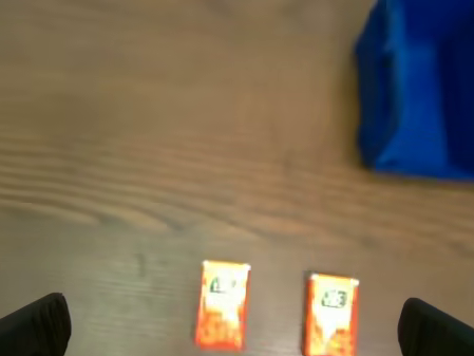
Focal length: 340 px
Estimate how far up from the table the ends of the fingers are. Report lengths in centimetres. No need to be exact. The tips are 18 centimetres up.
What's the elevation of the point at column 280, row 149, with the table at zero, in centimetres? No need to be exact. It's 0 centimetres up.
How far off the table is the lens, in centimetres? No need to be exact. It's 28 centimetres up.
